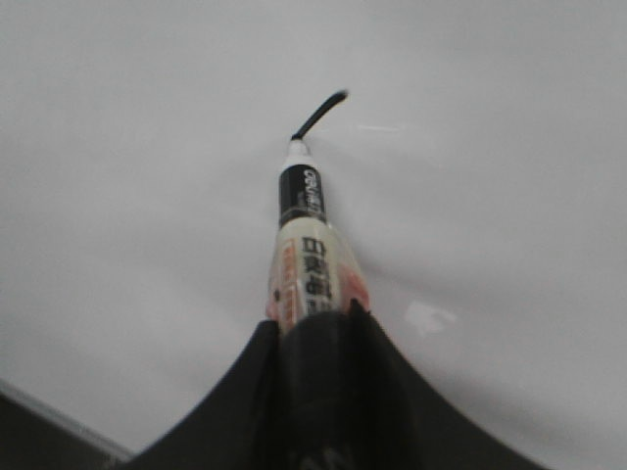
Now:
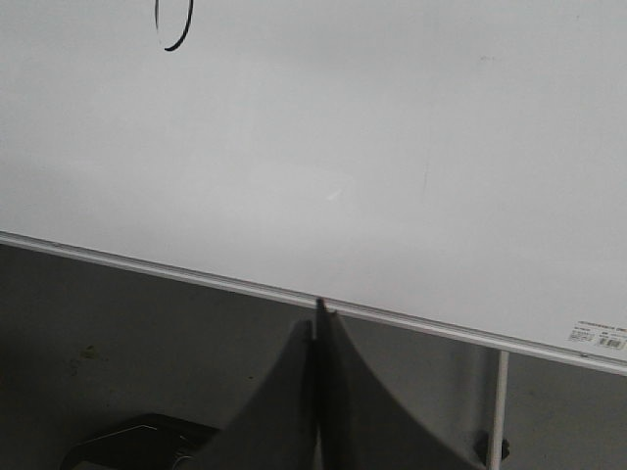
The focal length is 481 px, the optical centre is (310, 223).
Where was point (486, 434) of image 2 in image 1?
out of view
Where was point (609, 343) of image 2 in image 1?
out of view
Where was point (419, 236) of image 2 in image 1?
out of view
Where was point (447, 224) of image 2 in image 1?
out of view
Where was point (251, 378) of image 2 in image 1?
out of view
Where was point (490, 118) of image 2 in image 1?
out of view
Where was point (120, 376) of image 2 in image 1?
out of view
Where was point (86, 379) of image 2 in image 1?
out of view
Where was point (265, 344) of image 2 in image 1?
out of view
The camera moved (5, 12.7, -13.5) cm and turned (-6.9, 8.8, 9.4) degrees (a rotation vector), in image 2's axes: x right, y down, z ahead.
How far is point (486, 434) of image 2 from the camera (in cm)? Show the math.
In image 1: out of view, so can't triangulate
Depth by eye ~ 98.9 cm
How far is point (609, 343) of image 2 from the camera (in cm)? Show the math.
In image 1: out of view, so can't triangulate
Depth by eye ~ 42.2 cm
